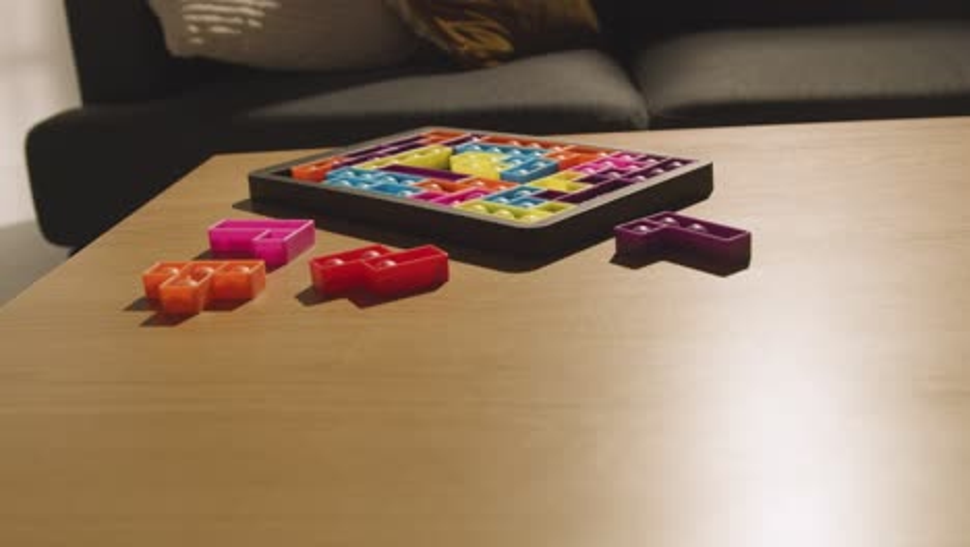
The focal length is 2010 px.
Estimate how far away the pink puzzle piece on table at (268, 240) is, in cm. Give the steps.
Edge pixels: (207, 239), (314, 243)
True size ≈ 7.3 cm
Size in pixels = √((314 - 207)² + (243 - 239)²) = 107 px
Distance = focal length × true size / size in pixels = 2010 × 7.3 / 107 = 137.1 cm
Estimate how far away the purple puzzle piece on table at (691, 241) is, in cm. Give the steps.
Edge pixels: (614, 233), (750, 241)
True size ≈ 9.0 cm
Size in pixels = √((750 - 614)² + (241 - 233)²) = 136 px
Distance = focal length × true size / size in pixels = 2010 × 9.0 / 136 = 133.0 cm
